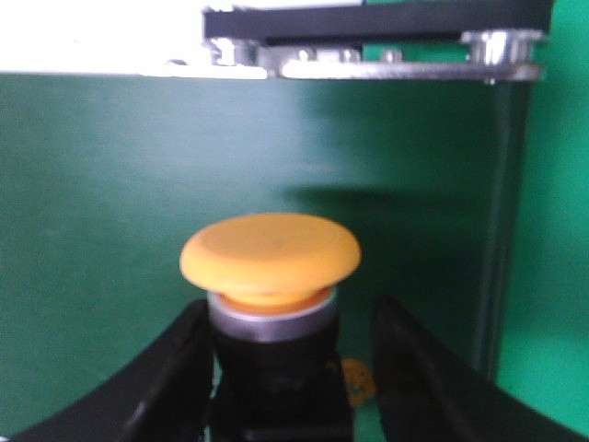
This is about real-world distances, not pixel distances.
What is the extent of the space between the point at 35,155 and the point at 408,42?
0.138m

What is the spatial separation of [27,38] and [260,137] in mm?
132

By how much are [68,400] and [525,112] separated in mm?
201

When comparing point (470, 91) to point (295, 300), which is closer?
point (295, 300)

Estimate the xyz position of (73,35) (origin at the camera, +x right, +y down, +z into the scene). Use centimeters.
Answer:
(-9.7, -7.8, 20.4)

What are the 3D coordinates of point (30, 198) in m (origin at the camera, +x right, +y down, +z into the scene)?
(-0.097, -0.004, 0.170)

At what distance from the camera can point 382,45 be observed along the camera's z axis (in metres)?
0.156

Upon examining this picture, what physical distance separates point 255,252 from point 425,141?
80mm

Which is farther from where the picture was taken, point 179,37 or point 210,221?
point 179,37

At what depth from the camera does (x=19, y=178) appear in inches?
6.67

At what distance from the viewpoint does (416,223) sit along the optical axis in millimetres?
152

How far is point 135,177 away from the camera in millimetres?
163

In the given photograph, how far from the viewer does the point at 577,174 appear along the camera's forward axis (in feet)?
0.588

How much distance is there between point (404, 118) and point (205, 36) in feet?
0.255

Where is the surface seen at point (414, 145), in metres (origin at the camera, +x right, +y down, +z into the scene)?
(0.040, -0.021, 0.148)

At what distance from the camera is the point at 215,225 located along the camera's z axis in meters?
0.109

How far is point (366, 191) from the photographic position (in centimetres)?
15.2

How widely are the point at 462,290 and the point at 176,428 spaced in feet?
0.384

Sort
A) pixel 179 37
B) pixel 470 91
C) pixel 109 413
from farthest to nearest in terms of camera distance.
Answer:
pixel 179 37, pixel 470 91, pixel 109 413

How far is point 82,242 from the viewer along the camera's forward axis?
17.1 centimetres

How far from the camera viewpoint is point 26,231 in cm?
17.3

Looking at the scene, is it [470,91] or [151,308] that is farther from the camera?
[151,308]

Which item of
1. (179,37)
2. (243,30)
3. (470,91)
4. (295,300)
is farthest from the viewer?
(179,37)
